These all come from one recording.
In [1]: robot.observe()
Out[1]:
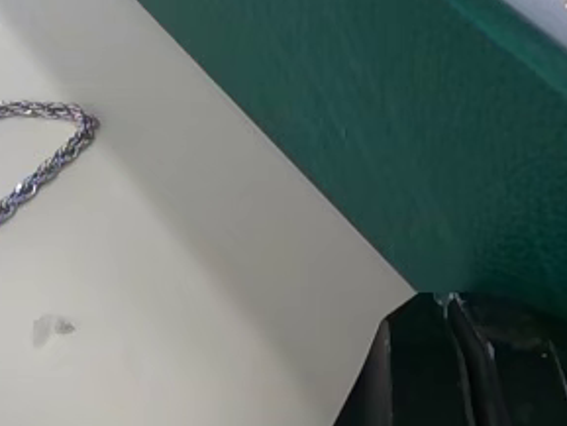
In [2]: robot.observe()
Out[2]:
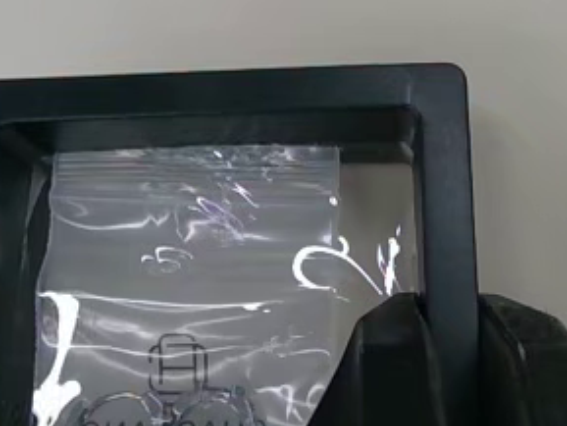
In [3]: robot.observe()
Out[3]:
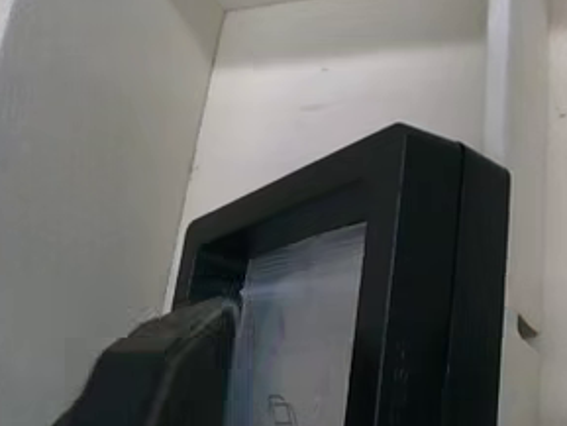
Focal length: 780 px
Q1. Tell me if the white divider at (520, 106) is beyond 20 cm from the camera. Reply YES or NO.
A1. NO

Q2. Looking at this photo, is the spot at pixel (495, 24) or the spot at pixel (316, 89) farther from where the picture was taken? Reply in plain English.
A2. The spot at pixel (316, 89) is the more distant one.

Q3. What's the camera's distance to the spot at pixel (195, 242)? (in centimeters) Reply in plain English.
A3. It's roughly 15.5 cm from the lens.

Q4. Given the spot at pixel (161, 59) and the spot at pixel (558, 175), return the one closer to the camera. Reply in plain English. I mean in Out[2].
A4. The nearer one is the spot at pixel (558, 175).

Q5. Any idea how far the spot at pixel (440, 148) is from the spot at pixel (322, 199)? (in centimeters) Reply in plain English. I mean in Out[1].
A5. About 4.7 cm apart.

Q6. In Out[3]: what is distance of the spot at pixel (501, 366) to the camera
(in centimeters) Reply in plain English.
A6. Estimated at 10.3 cm.

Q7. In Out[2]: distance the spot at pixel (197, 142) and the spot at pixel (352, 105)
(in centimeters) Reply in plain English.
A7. Roughly 2.2 cm in a straight line.

